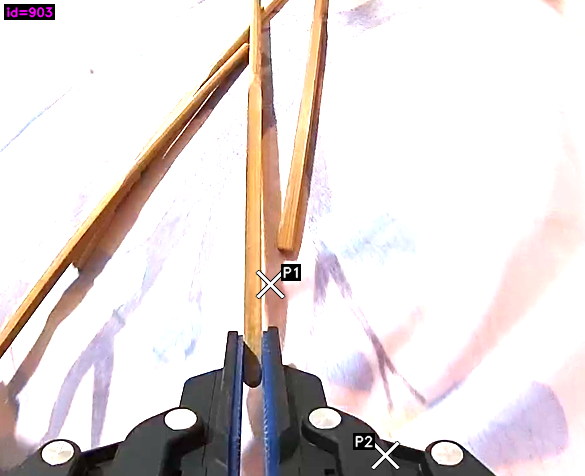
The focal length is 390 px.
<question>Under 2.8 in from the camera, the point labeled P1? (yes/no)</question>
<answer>No.</answer>
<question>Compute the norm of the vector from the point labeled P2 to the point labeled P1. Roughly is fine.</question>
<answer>4 in.</answer>
